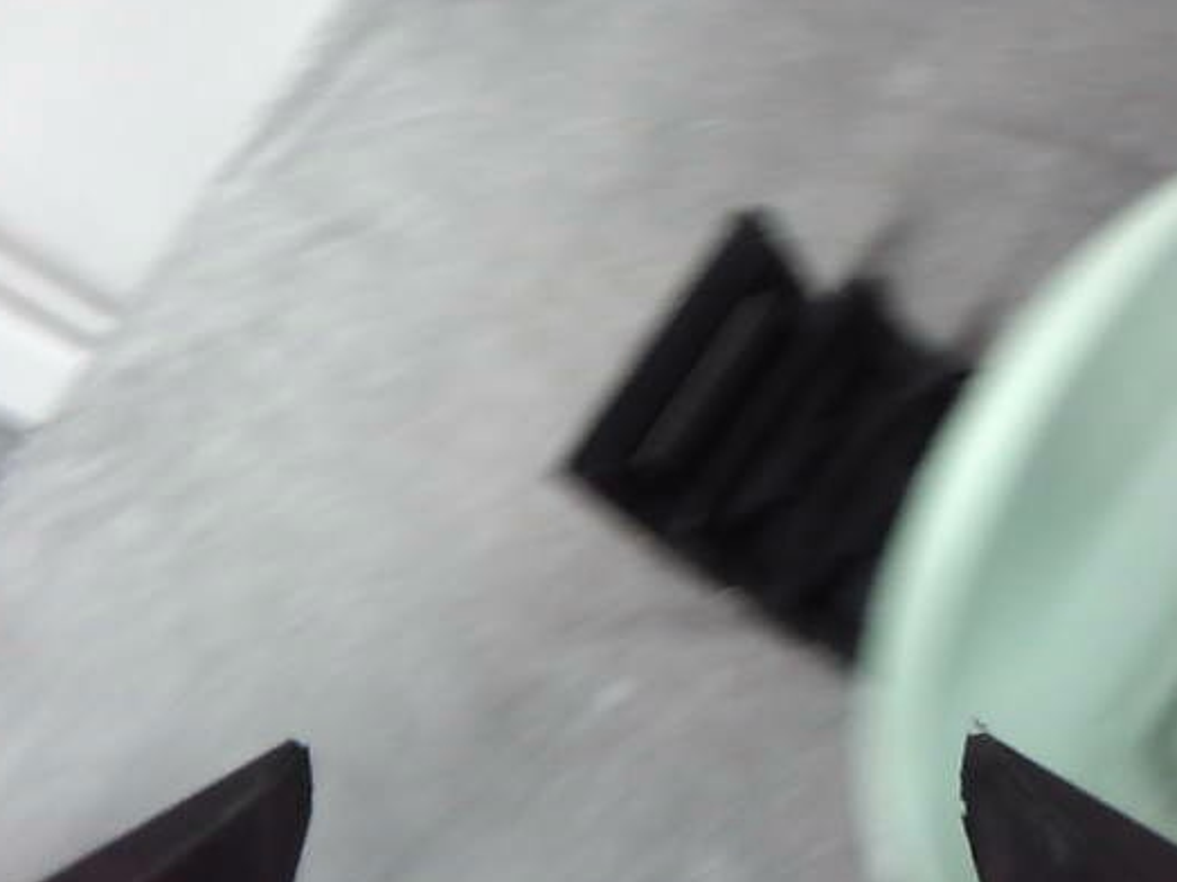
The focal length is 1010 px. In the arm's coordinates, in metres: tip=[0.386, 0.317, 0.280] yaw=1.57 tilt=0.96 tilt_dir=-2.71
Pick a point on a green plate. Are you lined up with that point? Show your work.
Green plate: at (1115, 577)
Going straight down, the gripper lands at: (882, 874)
Error right in the image ≈ 0.050 m
Error up in the image ≈ 0.066 m
Image right, in the arm's axes = (cos(yaw), sin(yaw)) = (cos(1.57), sin(1.57)) = (0.001, 1.000)
Image up, in the arm's axes = (-sin(yaw), cos(yaw)) = (-1.000, 0.001)
Move = error right * image right + error up * image up = 0.050 * (0.001, 1.000) + 0.066 * (-1.000, 0.001) = (-0.066, 0.050) m
New position = tip + move = (0.386, 0.317) + (-0.066, 0.050) = (0.320, 0.367) m
Length of the move = sqrt((-0.066)^2 + 0.050^2) = 0.083 m
Lined up (within 0.02 m)? 0.083 >= 0.02, so no
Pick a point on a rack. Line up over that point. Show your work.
Rack: at (755, 442)
Going straight down, the gripper lands at: (882, 874)
Error right in the image ≈ -0.057 m
Error up in the image ≈ 0.162 m
Image right, in the arm's axes = (cos(yaw), sin(yaw)) = (cos(1.57), sin(1.57)) = (0.001, 1.000)
Image up, in the arm's axes = (-sin(yaw), cos(yaw)) = (-1.000, 0.001)
Move = error right * image right + error up * image up = -0.057 * (0.001, 1.000) + 0.162 * (-1.000, 0.001) = (-0.162, -0.057) m
New position = tip + move = (0.386, 0.317) + (-0.162, -0.057) = (0.224, 0.260) m
Length of the move = sqrt((-0.162)^2 + (-0.057)^2) = 0.172 m
Lined up before moving (within 0.02 m)? 0.172 >= 0.02, so no
